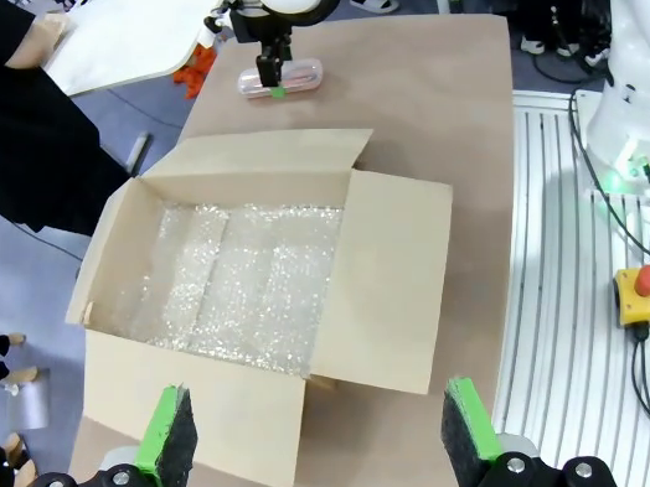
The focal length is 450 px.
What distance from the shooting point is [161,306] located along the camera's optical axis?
25.64 inches

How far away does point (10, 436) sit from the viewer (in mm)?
1694

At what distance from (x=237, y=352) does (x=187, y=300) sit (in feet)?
0.399

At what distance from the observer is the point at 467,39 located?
0.726 m

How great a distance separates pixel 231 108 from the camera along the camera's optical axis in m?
0.814

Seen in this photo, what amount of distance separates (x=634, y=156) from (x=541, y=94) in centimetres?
24.1

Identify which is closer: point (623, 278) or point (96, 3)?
point (623, 278)

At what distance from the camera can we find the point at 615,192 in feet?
2.203

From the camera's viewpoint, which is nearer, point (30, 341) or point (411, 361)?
point (411, 361)

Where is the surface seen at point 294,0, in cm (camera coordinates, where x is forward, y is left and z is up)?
(52.1, 3.7, 31.3)

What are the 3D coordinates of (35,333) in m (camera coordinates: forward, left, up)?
(1.994, 1.527, -0.459)

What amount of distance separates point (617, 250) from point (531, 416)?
1.008 ft

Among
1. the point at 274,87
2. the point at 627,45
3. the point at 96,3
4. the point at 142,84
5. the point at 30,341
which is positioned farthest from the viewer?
the point at 142,84

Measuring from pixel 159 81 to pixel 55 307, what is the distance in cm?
149.6

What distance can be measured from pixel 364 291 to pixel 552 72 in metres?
1.764

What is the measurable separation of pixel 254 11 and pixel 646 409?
0.834 metres

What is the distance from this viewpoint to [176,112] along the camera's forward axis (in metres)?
2.349

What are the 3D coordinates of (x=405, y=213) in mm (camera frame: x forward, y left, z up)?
(503, -90, 34)

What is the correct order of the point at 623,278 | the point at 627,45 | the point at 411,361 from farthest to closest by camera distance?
the point at 623,278 → the point at 627,45 → the point at 411,361

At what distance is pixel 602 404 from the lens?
21.30 inches

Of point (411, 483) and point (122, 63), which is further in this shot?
point (122, 63)

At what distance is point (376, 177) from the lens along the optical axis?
524 mm

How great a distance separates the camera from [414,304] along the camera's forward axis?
45.9 cm
